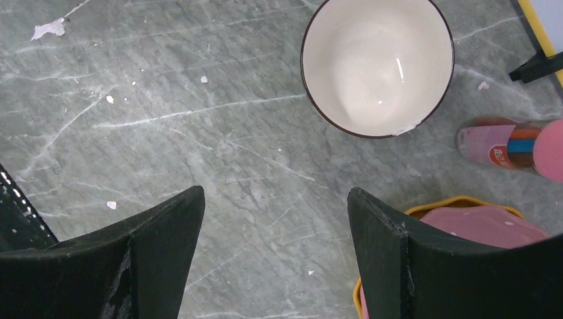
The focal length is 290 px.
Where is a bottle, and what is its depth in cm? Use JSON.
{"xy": [510, 143], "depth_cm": 21.0}
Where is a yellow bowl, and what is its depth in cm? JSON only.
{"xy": [462, 201], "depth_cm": 26.5}
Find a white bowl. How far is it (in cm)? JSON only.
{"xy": [378, 46], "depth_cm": 25.9}
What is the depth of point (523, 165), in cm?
20.3
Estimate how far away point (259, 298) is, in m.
0.309
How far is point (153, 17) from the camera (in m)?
0.268
